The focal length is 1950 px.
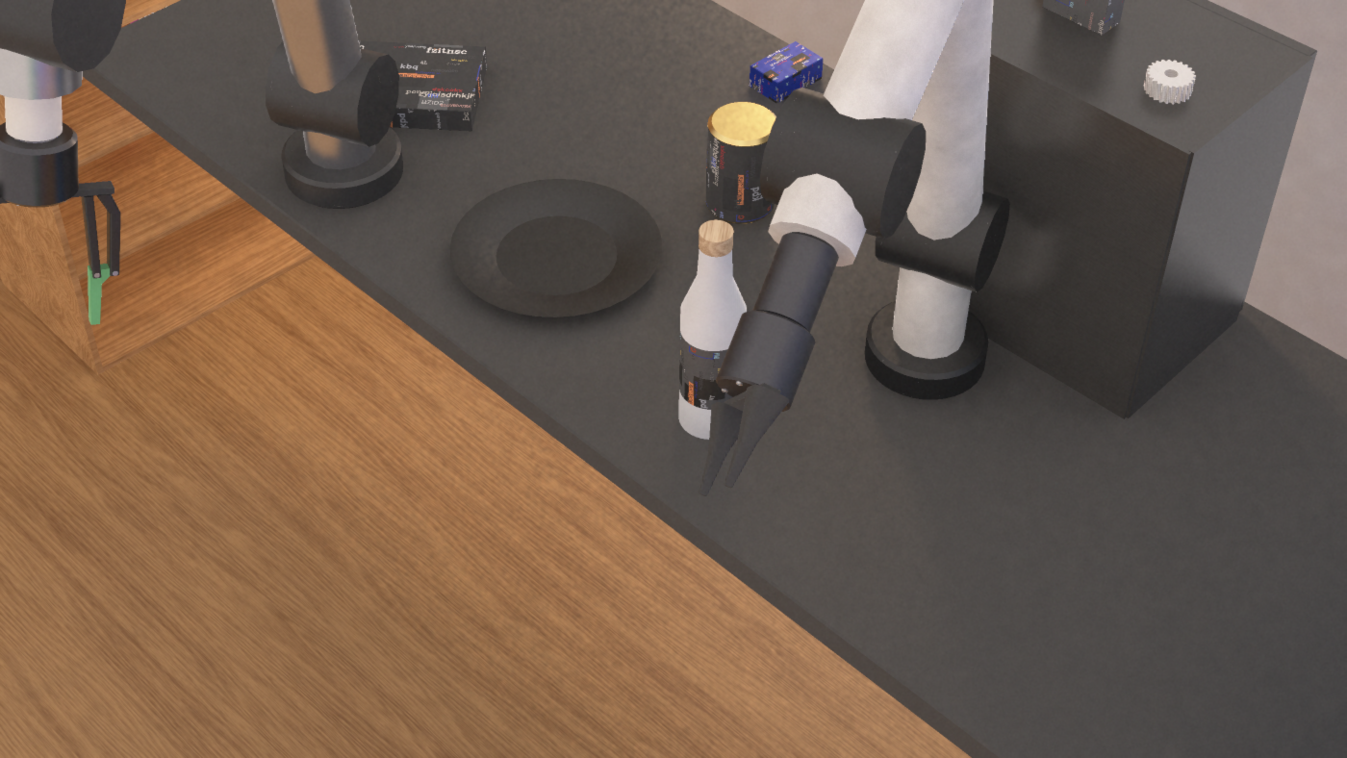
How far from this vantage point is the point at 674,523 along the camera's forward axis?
1.782 m

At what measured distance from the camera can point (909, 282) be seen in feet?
5.948

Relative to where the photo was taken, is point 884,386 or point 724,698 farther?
point 724,698

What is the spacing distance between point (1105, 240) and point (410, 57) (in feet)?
2.843

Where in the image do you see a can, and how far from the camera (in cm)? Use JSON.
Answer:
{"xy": [737, 162], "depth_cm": 199.6}

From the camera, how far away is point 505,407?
2932 millimetres

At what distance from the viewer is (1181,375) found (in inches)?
74.82

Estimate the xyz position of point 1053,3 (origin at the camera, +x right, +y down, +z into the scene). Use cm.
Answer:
(34.7, -34.3, 177.6)

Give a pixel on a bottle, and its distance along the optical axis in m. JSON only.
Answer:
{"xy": [707, 327], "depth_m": 1.734}

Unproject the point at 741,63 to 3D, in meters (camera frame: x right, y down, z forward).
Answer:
(0.079, -0.368, 2.266)

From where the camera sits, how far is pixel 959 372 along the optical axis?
185.3 centimetres

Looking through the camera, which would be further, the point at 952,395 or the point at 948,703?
the point at 952,395

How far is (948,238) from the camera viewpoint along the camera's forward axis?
68.86 inches

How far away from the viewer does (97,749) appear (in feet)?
8.158

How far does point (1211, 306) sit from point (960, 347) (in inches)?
9.66

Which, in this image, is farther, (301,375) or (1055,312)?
(301,375)

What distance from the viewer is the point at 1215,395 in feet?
6.171

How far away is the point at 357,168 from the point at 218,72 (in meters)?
0.292

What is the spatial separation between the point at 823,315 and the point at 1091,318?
0.278 meters
